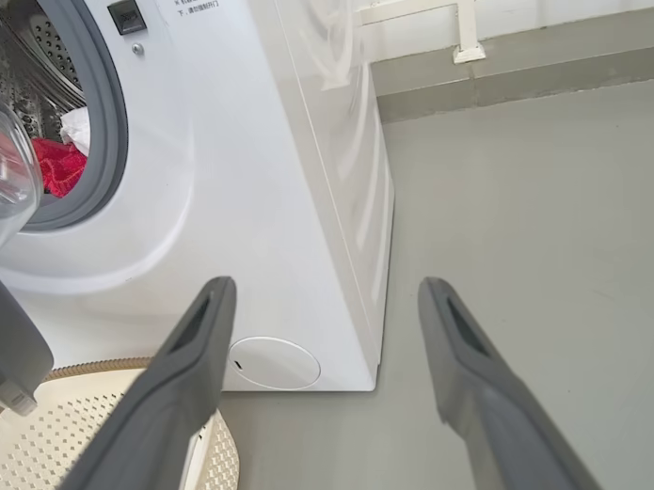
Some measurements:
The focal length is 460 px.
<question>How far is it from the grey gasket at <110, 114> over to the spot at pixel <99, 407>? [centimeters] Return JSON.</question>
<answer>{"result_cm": 37.7}</answer>
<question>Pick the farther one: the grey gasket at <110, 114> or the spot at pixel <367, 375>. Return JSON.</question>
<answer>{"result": "spot at pixel <367, 375>"}</answer>
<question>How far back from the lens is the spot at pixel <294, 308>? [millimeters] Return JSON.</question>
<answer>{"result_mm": 470}</answer>
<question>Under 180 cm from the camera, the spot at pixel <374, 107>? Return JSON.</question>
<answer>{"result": true}</answer>
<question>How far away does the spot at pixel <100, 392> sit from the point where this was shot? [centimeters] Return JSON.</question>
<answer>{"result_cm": 55.1}</answer>
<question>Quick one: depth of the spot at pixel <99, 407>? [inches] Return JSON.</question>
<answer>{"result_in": 22.1}</answer>
